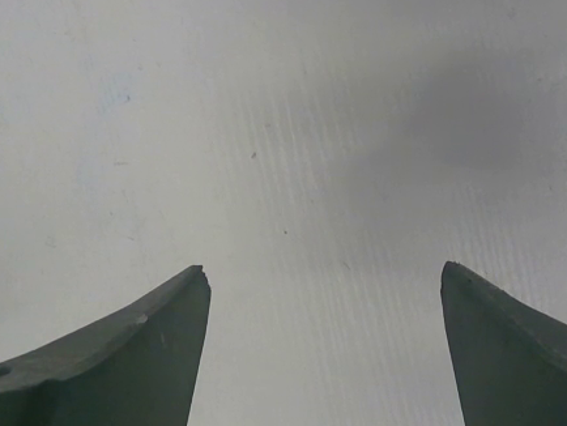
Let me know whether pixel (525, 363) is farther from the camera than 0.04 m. Yes
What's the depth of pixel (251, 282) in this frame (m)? 0.266
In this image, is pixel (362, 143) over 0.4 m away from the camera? No
